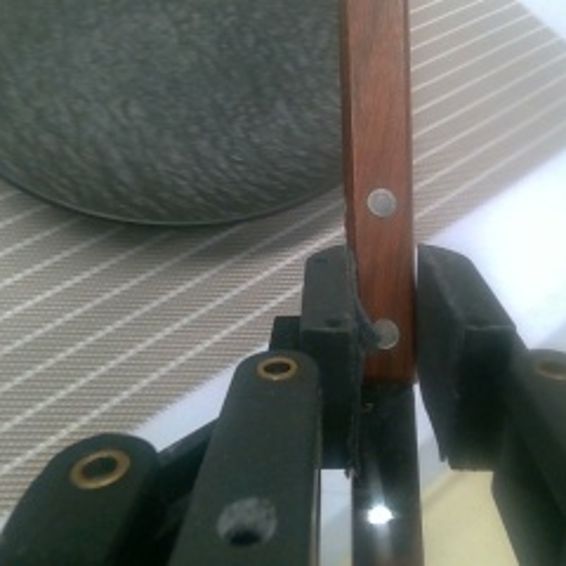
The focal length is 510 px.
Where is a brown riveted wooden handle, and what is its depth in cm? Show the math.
Location: (385, 295)
Opposite edges: (345, 192), (411, 189)
Apparent span = sqrt((411 - 345)^2 + (192 - 189)^2) = 66 px
Actual span: about 1.3 cm
Distance from the camera = focal length * actual span / apparent span = 510 * 1.3 / 66 = 10.0 cm
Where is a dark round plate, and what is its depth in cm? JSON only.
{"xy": [147, 109], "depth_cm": 23.4}
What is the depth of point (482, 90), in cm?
29.0
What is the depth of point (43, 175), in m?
0.196
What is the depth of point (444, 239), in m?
0.237
